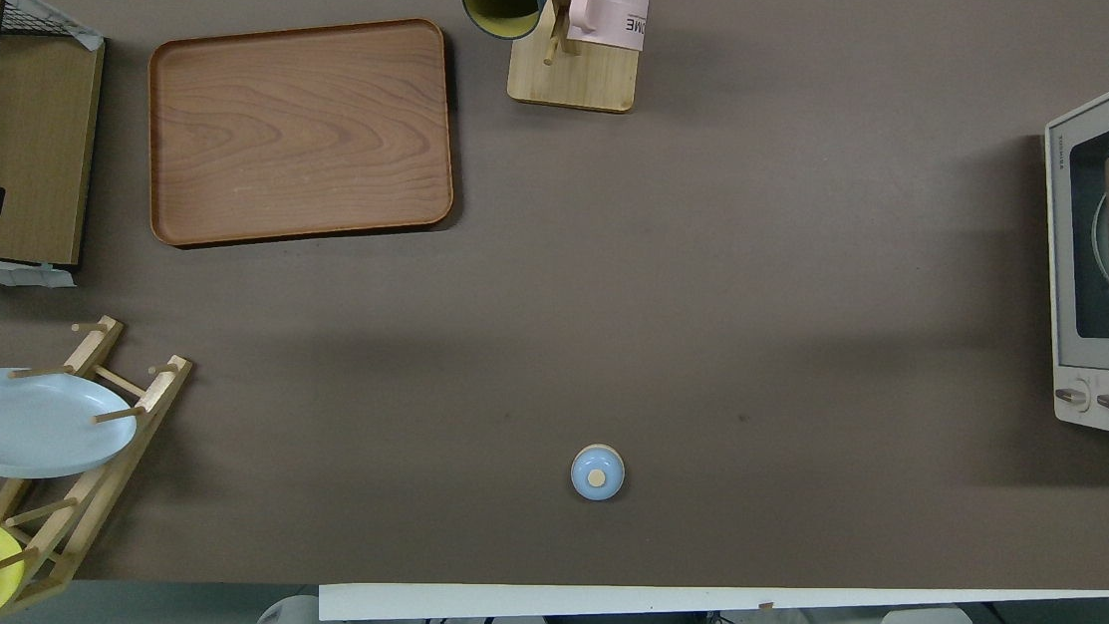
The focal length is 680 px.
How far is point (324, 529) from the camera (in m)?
0.816
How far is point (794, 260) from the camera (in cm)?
84.8
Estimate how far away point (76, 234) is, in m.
0.846
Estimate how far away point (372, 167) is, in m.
0.851
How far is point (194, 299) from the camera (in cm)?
84.5
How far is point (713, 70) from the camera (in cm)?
87.8
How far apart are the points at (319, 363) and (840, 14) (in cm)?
79.2
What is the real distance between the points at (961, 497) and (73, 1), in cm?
129.0
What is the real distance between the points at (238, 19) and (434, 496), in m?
0.655
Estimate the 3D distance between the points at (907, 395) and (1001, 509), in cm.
17.7
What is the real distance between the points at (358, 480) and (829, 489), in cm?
57.2
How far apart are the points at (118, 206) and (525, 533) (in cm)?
65.1
